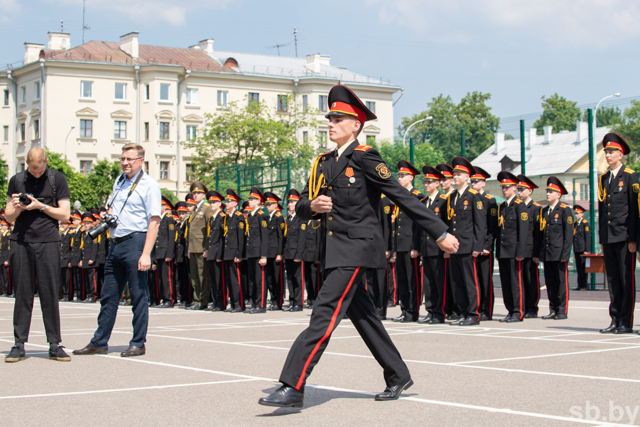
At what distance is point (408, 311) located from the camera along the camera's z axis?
12.2 m

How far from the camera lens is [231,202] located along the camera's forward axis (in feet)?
51.2

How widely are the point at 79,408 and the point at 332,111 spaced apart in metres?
2.62

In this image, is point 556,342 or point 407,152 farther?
point 407,152

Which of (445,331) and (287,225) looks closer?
(445,331)

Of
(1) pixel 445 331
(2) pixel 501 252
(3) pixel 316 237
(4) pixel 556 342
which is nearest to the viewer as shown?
(4) pixel 556 342

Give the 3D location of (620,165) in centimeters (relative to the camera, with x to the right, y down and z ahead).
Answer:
(382, -61, 1014)

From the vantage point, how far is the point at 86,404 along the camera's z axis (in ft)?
17.5

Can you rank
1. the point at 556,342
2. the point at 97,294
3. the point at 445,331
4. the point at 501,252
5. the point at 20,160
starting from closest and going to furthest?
the point at 556,342 → the point at 445,331 → the point at 501,252 → the point at 97,294 → the point at 20,160

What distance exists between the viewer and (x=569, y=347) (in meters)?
8.41

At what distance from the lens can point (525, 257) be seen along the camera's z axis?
40.4 feet

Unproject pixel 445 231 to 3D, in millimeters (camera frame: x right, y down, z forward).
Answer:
(837, 123, 5316)

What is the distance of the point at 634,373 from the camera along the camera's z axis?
6504 mm

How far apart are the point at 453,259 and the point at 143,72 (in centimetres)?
6061

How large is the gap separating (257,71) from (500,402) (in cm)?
7238

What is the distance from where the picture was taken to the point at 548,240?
12.7 meters

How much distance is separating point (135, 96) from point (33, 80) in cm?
866

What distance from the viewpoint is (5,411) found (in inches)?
202

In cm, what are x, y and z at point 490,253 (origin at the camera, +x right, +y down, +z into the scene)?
(264, 62, 1236)

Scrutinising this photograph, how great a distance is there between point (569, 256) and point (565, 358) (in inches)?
210

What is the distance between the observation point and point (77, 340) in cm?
960

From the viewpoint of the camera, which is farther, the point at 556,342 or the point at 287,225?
the point at 287,225

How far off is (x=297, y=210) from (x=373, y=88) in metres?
72.3
